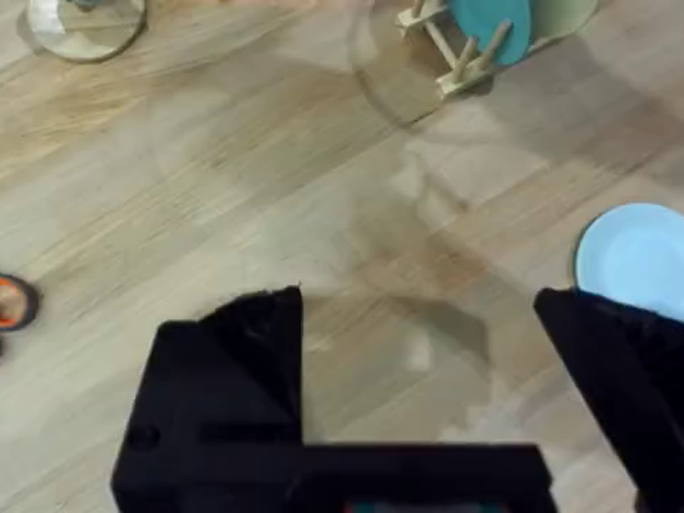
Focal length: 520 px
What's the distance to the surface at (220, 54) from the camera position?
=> 0.450 m
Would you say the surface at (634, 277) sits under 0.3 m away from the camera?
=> nope
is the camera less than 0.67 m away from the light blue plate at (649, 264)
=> yep
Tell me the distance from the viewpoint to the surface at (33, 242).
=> 0.408 m
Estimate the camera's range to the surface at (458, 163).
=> 0.449 m
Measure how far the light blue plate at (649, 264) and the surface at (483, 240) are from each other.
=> 0.133 m
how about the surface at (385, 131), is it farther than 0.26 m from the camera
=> yep
